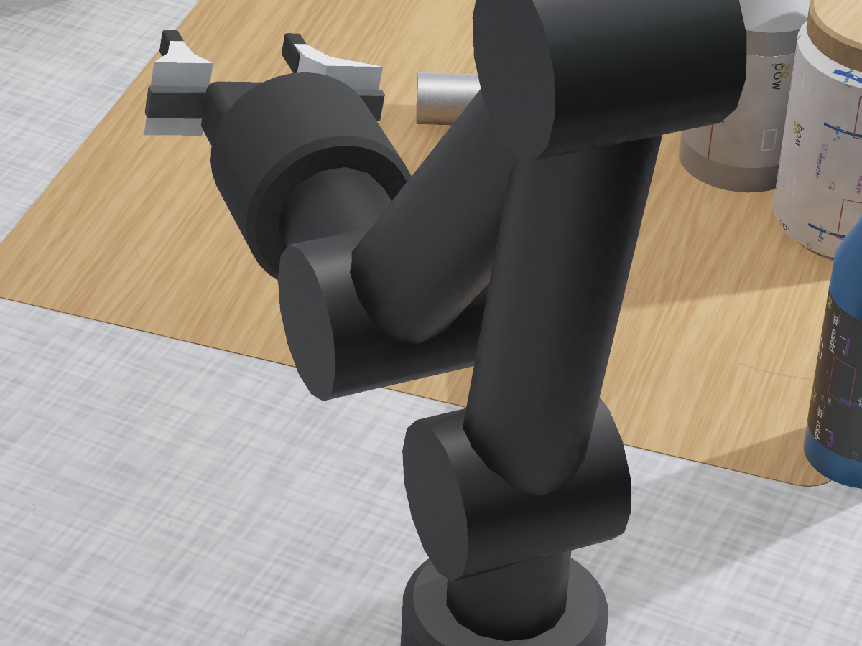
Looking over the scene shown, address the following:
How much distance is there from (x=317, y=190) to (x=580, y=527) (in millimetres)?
185

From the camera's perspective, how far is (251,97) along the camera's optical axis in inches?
43.37

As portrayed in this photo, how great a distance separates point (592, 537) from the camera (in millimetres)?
983

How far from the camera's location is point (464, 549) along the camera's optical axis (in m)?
0.959

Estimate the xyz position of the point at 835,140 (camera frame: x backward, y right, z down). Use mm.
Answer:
(-1238, 191, -87)

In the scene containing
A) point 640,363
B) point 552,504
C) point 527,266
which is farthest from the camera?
point 640,363

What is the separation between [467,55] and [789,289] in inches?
10.18

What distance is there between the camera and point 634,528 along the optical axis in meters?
1.117

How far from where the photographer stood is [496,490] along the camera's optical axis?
95.5 centimetres

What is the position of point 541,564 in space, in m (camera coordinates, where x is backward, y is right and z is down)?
(-0.987, 0.042, 0.091)

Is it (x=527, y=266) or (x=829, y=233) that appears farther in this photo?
(x=829, y=233)

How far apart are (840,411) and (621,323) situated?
0.143 meters

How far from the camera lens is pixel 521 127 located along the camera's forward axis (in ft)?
2.713

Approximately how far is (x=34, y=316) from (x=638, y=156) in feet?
1.495

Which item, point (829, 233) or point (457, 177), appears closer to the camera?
point (457, 177)

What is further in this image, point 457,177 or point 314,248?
point 314,248

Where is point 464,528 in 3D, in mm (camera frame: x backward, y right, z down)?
(-954, 12, 75)

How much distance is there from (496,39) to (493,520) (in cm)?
20.4

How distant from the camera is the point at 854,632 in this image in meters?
1.071

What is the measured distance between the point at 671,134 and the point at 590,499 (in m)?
0.437

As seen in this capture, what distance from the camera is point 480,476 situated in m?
0.953

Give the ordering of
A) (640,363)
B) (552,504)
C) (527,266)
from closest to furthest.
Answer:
(527,266) < (552,504) < (640,363)

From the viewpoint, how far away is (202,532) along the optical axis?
1103mm
